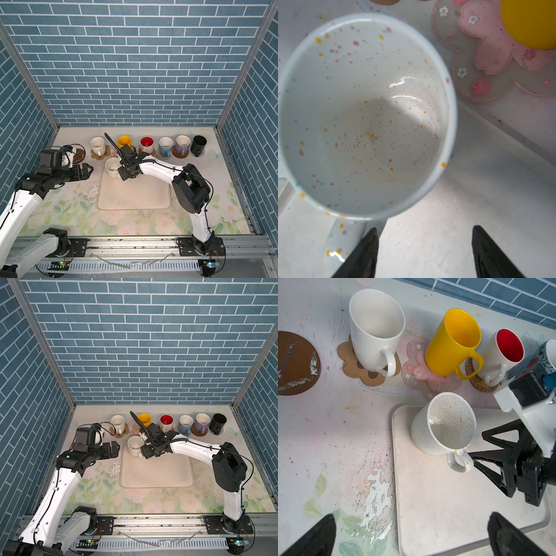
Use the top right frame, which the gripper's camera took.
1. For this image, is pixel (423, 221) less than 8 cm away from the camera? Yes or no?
No.
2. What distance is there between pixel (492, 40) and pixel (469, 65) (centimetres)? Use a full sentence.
As the crow flies, pixel (492, 40) to pixel (469, 65) is 3.2 cm.
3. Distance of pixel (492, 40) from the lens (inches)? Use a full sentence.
The distance from the camera to pixel (492, 40) is 6.3 in.
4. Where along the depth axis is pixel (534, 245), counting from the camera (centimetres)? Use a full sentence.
Pixel (534, 245) lies at roughly 14.2 cm from the camera.
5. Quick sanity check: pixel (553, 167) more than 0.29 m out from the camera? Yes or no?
No.
